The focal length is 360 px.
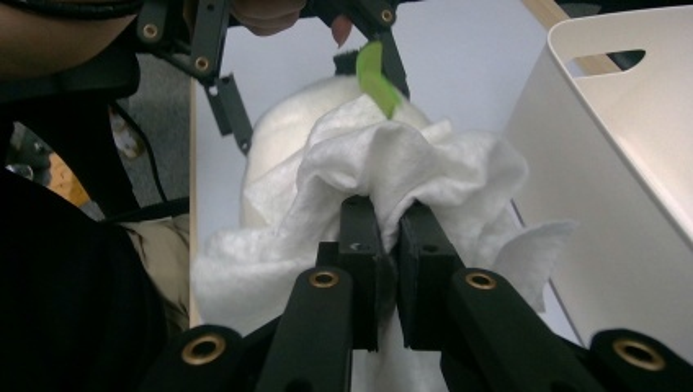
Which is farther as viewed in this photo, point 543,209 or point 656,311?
point 543,209

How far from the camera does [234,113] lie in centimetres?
15.1

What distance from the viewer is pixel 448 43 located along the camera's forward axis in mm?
503

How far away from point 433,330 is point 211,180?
1.131ft

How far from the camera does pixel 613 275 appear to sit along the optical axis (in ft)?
0.78

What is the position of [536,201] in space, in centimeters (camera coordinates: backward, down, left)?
(-31.5, 0.5, -17.0)

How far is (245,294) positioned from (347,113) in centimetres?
6.6

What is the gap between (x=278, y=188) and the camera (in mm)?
122

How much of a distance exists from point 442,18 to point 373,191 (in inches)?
20.72

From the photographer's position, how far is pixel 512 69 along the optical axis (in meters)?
0.47

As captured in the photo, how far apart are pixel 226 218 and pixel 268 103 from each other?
0.531 feet

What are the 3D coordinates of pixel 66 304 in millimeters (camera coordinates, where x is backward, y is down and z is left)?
(-328, 101, 260)

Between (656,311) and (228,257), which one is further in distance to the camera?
(656,311)

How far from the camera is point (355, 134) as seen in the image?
0.311 feet

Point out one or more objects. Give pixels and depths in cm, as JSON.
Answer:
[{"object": "plush", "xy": [286, 129], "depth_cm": 13.7}, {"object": "crumpled white wet wipe", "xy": [425, 175], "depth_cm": 9.9}]

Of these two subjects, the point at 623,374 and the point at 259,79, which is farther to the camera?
the point at 259,79

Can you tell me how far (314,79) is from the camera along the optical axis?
0.46 metres

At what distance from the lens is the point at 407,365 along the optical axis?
0.09m
